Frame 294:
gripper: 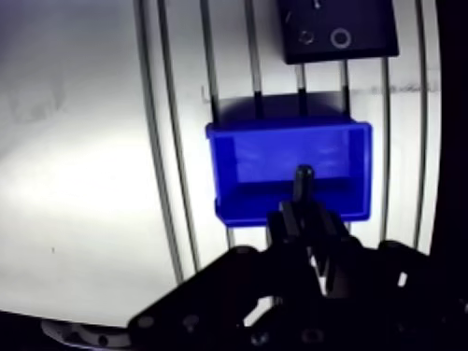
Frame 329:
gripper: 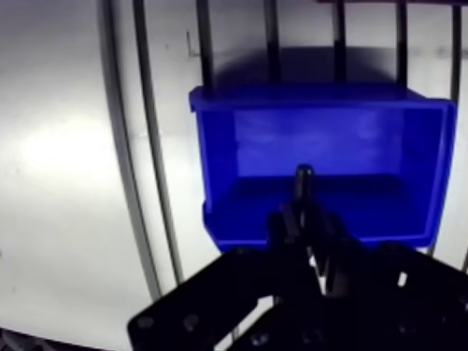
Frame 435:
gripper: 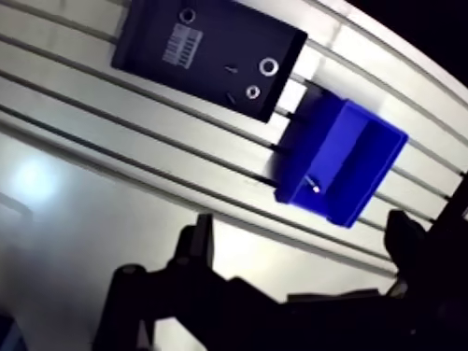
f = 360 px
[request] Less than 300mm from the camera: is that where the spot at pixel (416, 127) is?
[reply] No
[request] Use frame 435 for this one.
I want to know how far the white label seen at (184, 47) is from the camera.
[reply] 423mm
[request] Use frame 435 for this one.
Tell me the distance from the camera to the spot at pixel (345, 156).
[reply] 501mm
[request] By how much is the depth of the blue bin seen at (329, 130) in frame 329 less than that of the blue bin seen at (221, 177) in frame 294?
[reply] 128mm
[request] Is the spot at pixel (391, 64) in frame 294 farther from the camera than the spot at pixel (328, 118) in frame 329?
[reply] Yes
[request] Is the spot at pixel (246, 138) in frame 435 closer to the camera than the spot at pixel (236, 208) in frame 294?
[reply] No
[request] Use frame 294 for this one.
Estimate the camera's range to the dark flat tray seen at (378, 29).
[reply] 355mm
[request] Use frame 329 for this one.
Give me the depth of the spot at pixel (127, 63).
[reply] 268mm
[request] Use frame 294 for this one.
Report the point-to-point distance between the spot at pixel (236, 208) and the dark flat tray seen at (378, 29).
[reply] 258mm
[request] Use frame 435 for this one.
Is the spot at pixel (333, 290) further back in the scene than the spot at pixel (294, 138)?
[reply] Yes
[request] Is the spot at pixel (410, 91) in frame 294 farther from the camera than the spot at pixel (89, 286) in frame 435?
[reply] No
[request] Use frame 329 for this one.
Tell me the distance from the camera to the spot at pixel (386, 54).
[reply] 243mm
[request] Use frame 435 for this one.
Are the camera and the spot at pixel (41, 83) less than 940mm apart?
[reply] Yes
